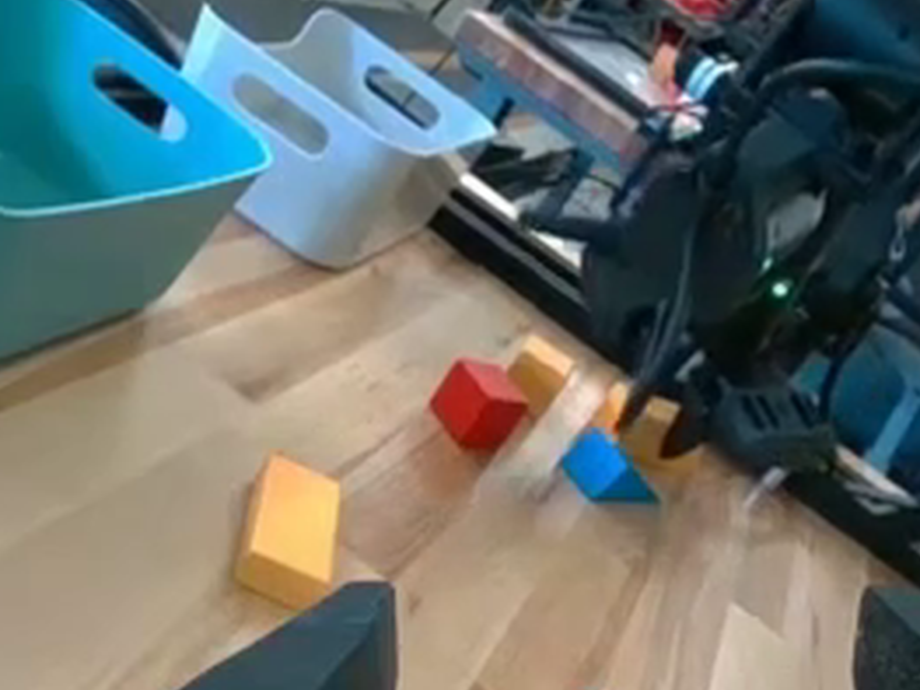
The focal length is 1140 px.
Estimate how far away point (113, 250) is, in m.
0.381
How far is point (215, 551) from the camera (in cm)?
37.4
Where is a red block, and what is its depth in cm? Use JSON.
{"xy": [477, 401], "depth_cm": 53.2}
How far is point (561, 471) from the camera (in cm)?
57.6
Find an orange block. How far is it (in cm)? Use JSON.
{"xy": [281, 562], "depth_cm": 36.6}
